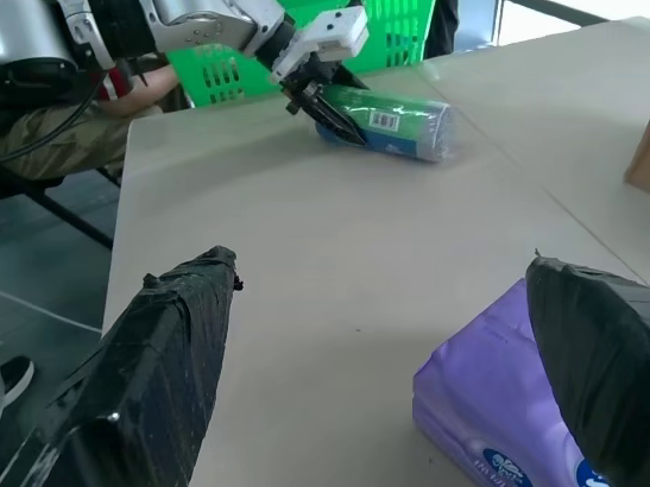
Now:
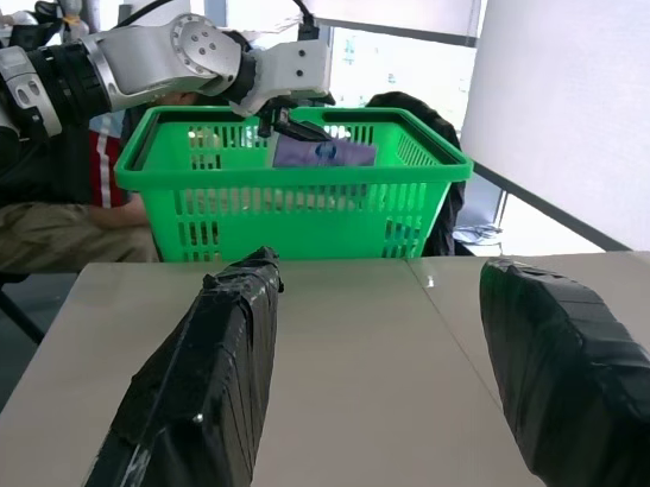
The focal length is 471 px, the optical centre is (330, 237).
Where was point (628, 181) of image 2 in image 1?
out of view
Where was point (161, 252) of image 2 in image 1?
[191, 97]
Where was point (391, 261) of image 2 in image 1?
[396, 69]
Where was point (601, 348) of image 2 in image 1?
on the gripper
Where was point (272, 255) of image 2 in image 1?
on the gripper
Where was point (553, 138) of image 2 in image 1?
out of view
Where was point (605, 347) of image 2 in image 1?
on the gripper
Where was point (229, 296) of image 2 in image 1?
on the gripper
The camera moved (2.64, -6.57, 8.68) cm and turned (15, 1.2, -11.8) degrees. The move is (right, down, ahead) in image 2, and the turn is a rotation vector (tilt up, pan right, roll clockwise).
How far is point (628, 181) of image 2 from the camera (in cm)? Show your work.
Same point in image 1: out of view, so can't triangulate
Estimated depth: about 80.7 cm
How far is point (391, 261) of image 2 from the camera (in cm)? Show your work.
Same point in image 1: (396, 69)
Lens distortion: small
With the camera's turn undone = (396, 69) rotated by (-15, -1.2, 11.8) degrees = (402, 213)
Disparity in y = 213 - 261 = -48 px
Pixels from centre = 213 - 237 = -24 px
Depth = (focal length * move down - pixels from centre * move ahead) / disparity = (471 * (-6.57) - (-24) * 8.68) / (-48) = (-3094.47 - (-208.32)) / (-48) = -2886.15 / (-48) = 60.1 cm
